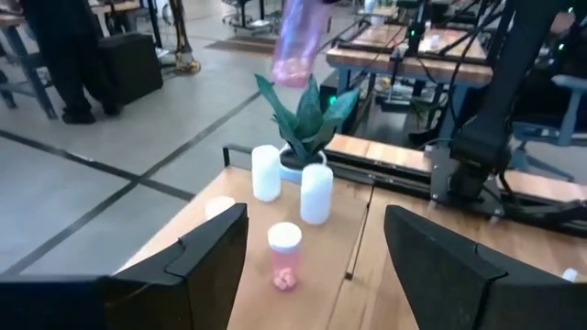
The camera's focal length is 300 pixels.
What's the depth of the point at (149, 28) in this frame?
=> approx. 390.6 centimetres
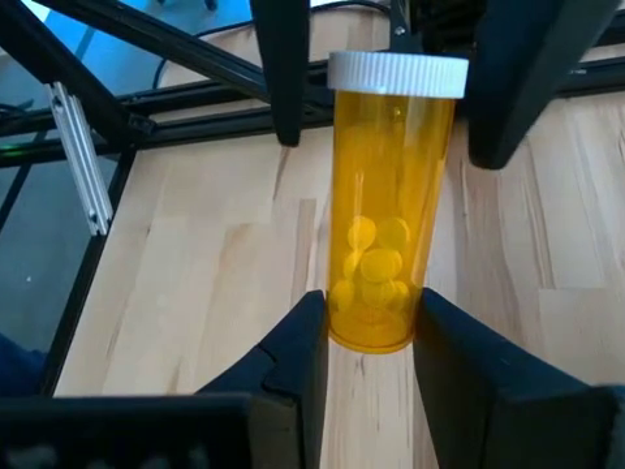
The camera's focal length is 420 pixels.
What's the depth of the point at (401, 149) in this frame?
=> approx. 8.4 centimetres
